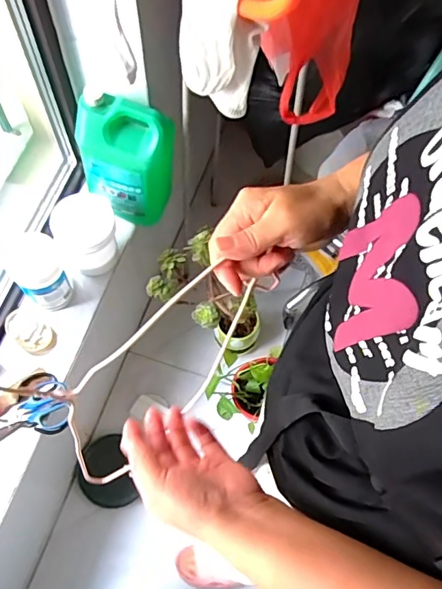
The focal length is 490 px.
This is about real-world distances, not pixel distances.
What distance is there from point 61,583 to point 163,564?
25.2 cm

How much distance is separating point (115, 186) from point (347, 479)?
34.64 inches

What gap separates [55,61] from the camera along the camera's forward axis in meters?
1.279

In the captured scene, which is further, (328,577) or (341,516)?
(341,516)

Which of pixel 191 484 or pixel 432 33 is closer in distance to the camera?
pixel 191 484

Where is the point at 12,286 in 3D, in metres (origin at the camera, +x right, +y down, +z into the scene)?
(-0.425, -0.008, 1.008)

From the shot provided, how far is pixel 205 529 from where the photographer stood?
312 mm

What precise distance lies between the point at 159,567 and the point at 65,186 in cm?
91.2

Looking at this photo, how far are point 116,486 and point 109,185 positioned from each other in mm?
689

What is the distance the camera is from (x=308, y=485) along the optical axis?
33.3 cm

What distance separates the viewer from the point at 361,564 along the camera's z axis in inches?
10.97

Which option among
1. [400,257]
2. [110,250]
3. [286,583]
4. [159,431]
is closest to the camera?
[400,257]

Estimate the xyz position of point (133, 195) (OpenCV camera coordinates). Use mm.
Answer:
(-182, -194, 1072)

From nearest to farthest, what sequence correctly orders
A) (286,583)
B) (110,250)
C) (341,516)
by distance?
1. (286,583)
2. (341,516)
3. (110,250)

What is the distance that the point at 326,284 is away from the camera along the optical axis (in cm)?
43.0

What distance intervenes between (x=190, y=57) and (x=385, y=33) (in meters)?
0.541

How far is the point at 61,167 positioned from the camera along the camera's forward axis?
1216 mm

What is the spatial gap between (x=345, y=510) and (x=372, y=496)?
22 millimetres

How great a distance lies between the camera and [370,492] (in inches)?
12.09

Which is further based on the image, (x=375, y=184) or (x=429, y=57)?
(x=429, y=57)

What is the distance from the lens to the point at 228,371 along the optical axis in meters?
1.176

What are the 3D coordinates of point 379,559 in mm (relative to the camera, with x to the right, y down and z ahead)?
(102, 168, 285)

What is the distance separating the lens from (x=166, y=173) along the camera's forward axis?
106.0 centimetres
